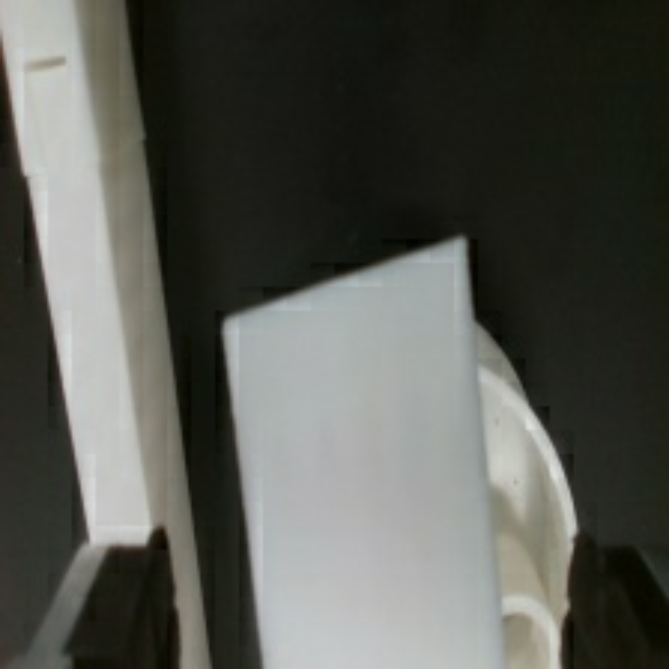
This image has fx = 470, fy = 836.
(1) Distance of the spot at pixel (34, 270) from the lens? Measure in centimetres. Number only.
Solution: 16.5
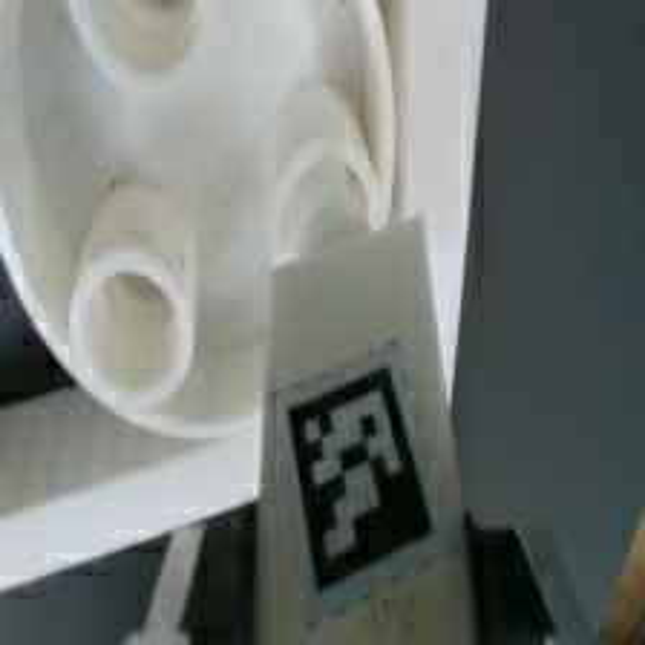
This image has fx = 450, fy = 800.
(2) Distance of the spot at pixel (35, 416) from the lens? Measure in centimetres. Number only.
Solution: 16.4
